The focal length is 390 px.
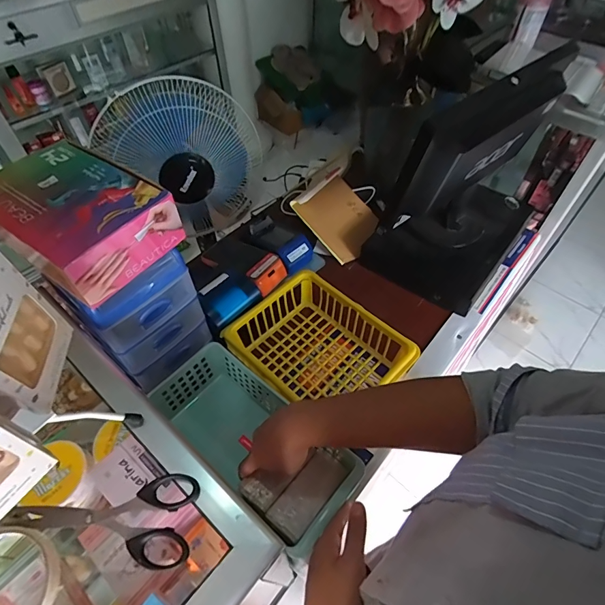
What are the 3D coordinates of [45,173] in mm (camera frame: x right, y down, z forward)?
(-305, -154, 465)

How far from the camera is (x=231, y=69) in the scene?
2.028 meters

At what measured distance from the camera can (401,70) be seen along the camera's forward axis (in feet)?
2.418

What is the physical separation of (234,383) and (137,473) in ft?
0.840

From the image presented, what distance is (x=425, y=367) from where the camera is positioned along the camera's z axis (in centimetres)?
71.5

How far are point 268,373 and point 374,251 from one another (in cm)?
33.5

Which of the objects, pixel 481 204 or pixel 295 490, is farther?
pixel 481 204

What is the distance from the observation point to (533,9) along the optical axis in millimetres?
772

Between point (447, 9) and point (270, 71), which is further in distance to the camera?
point (270, 71)

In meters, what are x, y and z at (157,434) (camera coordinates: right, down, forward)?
(-0.136, 0.123, 0.364)

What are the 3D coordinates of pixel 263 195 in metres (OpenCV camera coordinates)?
(-0.218, -0.593, 2.175)

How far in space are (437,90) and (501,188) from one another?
920mm

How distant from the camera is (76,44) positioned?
1.376m

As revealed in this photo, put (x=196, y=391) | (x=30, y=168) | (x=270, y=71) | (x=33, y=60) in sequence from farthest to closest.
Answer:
(x=270, y=71), (x=33, y=60), (x=196, y=391), (x=30, y=168)

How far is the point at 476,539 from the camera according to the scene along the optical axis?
229 millimetres

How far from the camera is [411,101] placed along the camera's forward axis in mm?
806

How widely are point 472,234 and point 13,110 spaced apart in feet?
5.140

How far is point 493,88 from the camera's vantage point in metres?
0.614

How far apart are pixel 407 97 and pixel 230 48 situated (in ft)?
5.279

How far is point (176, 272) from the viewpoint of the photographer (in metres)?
0.504

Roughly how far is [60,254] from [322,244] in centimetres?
52.4

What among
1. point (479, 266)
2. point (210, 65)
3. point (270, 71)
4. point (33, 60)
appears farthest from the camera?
point (270, 71)
